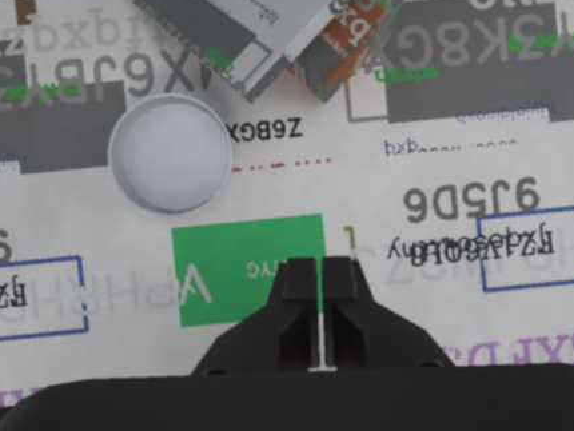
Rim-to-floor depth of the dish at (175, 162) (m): 0.011
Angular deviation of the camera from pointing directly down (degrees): 4
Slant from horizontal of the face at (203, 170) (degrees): 0
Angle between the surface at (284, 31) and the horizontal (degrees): 40
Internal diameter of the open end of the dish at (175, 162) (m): 0.055
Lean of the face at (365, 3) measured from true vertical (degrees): 90
